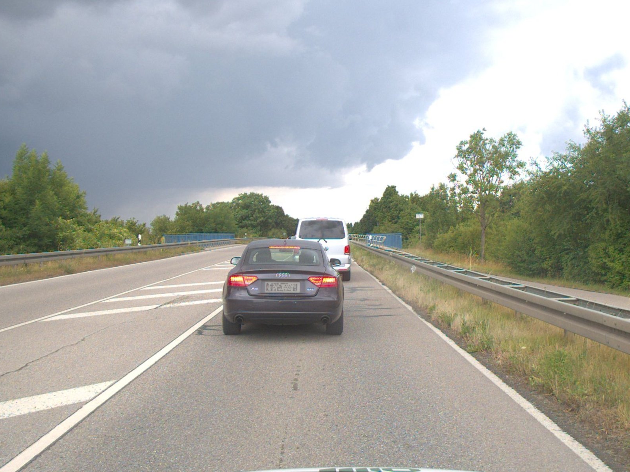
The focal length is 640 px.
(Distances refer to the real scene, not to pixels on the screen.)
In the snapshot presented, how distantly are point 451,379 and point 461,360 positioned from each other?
0.97 m

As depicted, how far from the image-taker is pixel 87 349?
8.53 metres

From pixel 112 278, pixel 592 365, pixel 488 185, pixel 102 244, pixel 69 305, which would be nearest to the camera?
pixel 592 365

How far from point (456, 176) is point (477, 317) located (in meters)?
24.0

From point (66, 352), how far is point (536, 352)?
582 centimetres

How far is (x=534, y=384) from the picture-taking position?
20.4 ft

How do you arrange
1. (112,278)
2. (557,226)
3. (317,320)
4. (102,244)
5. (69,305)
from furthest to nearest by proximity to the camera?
(102,244) → (112,278) → (557,226) → (69,305) → (317,320)

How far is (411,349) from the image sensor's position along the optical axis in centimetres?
852

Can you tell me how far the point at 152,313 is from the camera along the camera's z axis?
479 inches

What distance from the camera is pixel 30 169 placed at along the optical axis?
1172 inches

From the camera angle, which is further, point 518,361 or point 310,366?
point 310,366

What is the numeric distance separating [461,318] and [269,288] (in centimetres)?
318

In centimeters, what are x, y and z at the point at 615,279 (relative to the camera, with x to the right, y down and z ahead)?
(875, 120, 1823)

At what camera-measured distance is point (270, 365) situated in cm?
766

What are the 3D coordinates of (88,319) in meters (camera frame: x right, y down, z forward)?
(-4.00, 1.40, 11.36)

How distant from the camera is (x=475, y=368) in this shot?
7216 mm

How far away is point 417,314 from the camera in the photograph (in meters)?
12.1

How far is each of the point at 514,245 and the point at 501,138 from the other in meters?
8.02

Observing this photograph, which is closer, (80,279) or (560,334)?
(560,334)

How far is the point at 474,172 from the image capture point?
97.8 feet

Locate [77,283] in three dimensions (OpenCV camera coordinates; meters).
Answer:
(-7.24, 1.37, 19.71)

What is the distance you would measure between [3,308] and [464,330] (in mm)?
9313

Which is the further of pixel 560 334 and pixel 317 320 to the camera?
pixel 317 320
